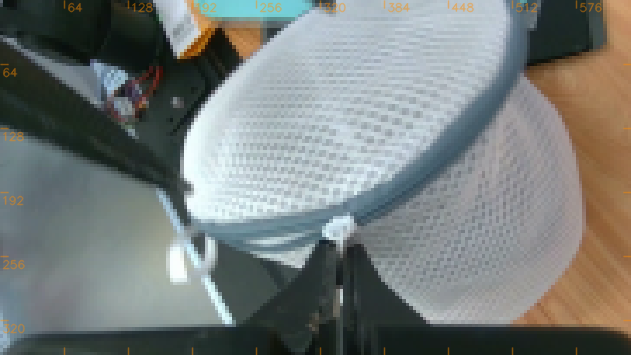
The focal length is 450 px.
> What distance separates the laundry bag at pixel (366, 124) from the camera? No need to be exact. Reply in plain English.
Roughly 0.14 m from the viewpoint.
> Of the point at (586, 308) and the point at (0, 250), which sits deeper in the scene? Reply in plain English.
It would be the point at (0, 250).
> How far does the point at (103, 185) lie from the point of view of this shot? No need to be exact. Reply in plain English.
The depth is 0.51 m.
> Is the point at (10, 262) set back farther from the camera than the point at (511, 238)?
Yep.
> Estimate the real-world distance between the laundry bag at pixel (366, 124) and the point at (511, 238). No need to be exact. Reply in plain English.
About 0.07 m apart.
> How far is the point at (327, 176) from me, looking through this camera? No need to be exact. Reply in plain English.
Depth: 0.14 m.
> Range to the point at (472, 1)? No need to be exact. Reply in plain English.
Estimated at 0.15 m.
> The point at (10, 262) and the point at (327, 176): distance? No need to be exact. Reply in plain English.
Just about 0.64 m.
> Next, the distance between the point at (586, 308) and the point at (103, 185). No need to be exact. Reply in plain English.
Best guess: 0.48 m.
